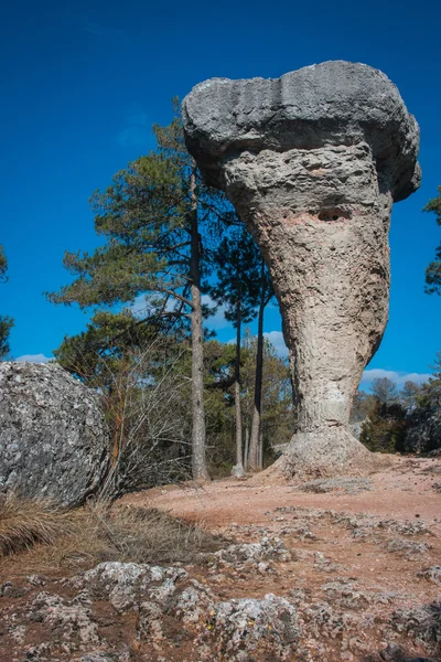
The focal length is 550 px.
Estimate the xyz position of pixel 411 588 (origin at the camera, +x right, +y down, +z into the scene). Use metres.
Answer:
(1.11, 1.49, 3.17)

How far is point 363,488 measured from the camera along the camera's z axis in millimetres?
6996

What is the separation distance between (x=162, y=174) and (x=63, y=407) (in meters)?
10.2

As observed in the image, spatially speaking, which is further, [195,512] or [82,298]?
[82,298]

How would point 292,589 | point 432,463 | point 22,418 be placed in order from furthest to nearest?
1. point 432,463
2. point 22,418
3. point 292,589

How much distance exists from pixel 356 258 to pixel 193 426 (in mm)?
5512

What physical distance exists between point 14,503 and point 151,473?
2.02 m

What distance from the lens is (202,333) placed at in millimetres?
13703

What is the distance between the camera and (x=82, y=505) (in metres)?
4.21

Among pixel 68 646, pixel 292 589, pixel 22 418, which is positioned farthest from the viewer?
pixel 22 418

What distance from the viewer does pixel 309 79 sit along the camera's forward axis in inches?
367

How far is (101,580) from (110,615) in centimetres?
29

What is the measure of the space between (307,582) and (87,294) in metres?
10.6

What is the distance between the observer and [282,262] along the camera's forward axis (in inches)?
397

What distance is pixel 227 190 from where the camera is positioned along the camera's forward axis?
10586 mm

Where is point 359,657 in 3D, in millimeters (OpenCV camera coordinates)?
(630, 1473, 2475)

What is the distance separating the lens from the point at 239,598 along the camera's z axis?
2926 millimetres

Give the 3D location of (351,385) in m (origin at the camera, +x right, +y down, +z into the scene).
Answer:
(2.28, 0.95, 9.56)

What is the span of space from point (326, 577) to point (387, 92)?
8.31 m

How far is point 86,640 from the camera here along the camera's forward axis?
245 cm

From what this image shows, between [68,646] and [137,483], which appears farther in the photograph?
[137,483]

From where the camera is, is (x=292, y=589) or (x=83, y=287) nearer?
(x=292, y=589)

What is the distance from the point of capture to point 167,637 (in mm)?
2574
